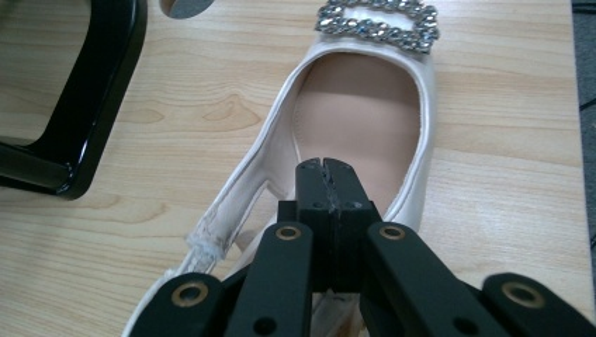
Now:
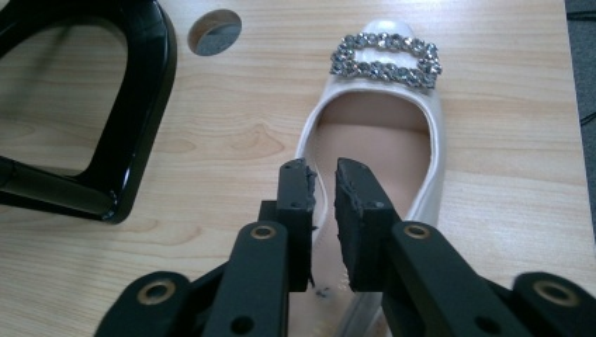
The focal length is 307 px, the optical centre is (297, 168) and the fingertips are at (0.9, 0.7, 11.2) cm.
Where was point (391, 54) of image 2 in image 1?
[385, 14]
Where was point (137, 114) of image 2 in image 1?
[98, 79]
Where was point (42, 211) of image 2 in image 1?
out of view
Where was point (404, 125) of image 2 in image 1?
[392, 95]
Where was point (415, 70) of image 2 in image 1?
[409, 32]
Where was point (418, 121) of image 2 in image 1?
[408, 91]
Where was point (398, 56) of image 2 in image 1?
[392, 17]
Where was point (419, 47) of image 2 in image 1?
[416, 8]
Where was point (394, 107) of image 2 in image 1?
[383, 73]
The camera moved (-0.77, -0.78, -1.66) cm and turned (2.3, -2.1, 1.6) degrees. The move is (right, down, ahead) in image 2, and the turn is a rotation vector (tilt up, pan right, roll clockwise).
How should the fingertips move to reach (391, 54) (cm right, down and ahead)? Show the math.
In image 1: (385, 14)
Lens distortion: small
Without the rotation = (385, 14) rotated by (-2.3, 2.1, -1.6) degrees = (391, 25)
Shift in y = 25 − 54 = -29 px
Pixels from centre = 25 − 168 = -143 px
Depth = (focal length × move down − pixels from centre × move ahead) / shift = (307 × (-0.78) − (-143) × (-1.66)) / (-29) = (-239.46 − 237.38) / (-29) = -476.84 / (-29) = 16.4 cm
Right of the camera = (x − centre x) × depth / focal length = (391 − 297) × 16.4 / 307 = 5.0 cm
Down from the camera = (y − centre y) × depth / focal length = (54 − 168) × 16.4 / 307 = -6.1 cm
From the fingertips = (right, down, depth) − fingertips = (5.0, -6.1, 16.4) − (0.9, 0.7, 11.2) = (4.1, -6.8, 5.2) cm
Between the fingers? no
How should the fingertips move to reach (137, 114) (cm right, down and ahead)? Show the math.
In image 1: (98, 79)
Lens distortion: small
Without the rotation = (98, 79) rotated by (-2.3, 2.1, -1.6) degrees = (113, 99)
Shift in x = 113 − 137 = -24 px
Pixels from centre = 113 − 297 = -184 px
Depth = (focal length × move right − pixels from centre × move ahead) / shift = (307 × (-0.77) − (-184) × (-1.66)) / (-24) = (-236.39 − 305.44) / (-24) = -541.83 / (-24) = 22.6 cm
Right of the camera = (x − centre x) × depth / focal length = (137 − 297) × 22.6 / 307 = -11.8 cm
Down from the camera = (y − centre y) × depth / focal length = (114 − 168) × 22.6 / 307 = -4.0 cm
From the fingertips = (right, down, depth) − fingertips = (-11.8, -4.0, 22.6) − (0.9, 0.7, 11.2) = (-12.7, -4.7, 11.4) cm
Between the fingers? no
